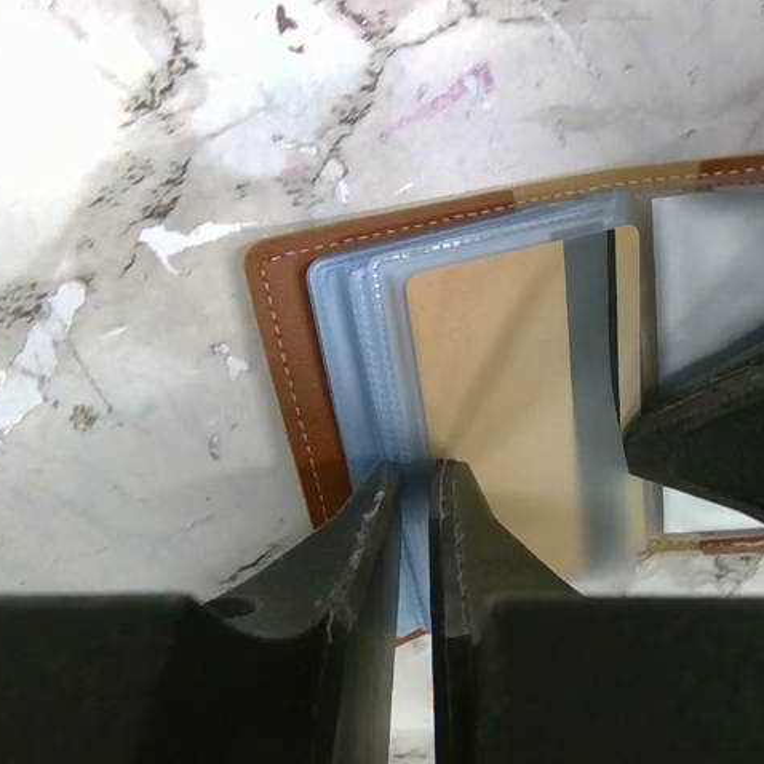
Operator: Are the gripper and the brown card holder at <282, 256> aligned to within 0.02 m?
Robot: No.
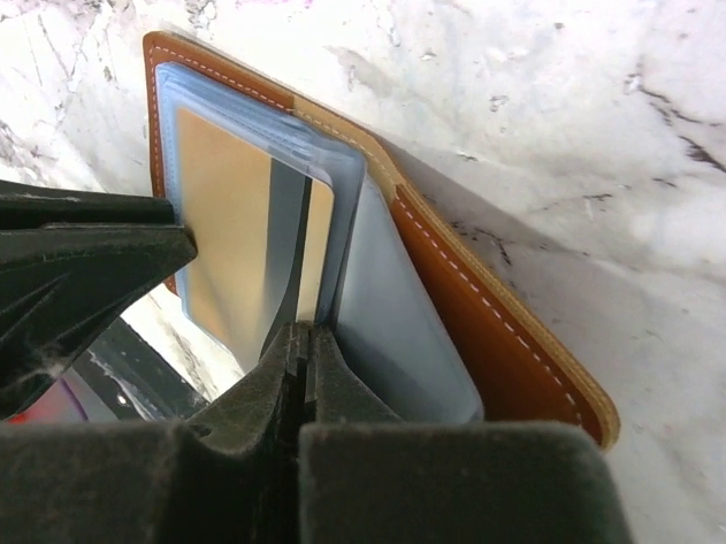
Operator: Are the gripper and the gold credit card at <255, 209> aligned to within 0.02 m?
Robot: No.
